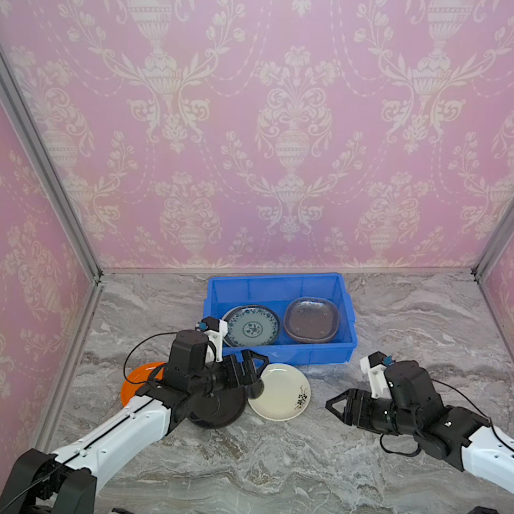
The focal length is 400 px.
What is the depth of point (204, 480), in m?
0.851
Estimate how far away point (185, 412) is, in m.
0.660
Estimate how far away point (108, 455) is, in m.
0.500
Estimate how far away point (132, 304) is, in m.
1.161
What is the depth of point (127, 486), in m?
0.842
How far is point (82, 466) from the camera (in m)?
0.458
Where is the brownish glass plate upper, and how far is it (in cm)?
(310, 319), 110.0 cm
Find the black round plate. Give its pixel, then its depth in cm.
(217, 406), 77.0 cm
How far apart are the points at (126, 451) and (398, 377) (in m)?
0.419
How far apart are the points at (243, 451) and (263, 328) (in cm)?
32.7
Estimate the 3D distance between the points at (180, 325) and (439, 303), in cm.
74.0
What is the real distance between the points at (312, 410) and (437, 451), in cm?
38.4
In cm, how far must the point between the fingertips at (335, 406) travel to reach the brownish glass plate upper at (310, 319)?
32.8
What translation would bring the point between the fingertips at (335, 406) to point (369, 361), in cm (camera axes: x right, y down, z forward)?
5.9, -9.6, -3.6
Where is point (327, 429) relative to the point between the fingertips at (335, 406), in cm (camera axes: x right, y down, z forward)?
-0.3, 7.4, 9.6
